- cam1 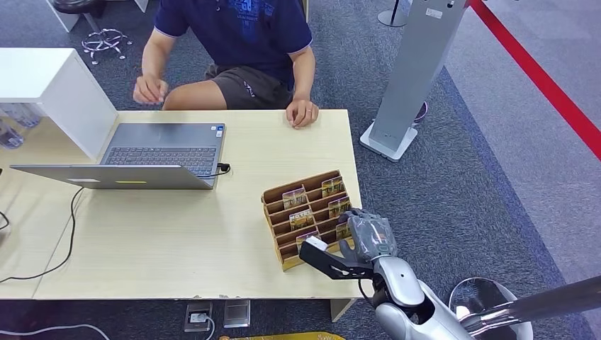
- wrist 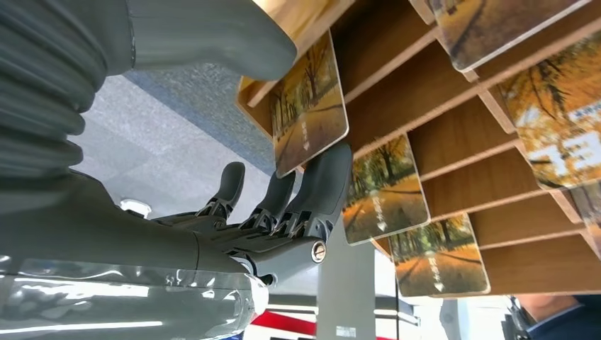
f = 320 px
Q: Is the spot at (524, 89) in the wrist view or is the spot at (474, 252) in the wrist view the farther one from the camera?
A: The spot at (474, 252) in the wrist view
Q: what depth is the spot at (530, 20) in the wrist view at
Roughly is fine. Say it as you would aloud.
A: Eighty-eight millimetres
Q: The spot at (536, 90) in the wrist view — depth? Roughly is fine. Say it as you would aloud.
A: One hundred seventeen millimetres
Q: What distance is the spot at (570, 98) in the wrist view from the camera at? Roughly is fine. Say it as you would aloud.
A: One hundred nine millimetres
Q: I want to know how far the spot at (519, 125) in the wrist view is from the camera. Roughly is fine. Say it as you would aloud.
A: One hundred twenty millimetres
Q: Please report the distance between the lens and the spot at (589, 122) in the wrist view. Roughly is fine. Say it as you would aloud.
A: One hundred four millimetres
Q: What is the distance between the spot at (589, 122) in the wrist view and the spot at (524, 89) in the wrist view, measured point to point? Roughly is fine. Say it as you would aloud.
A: Twenty-four millimetres
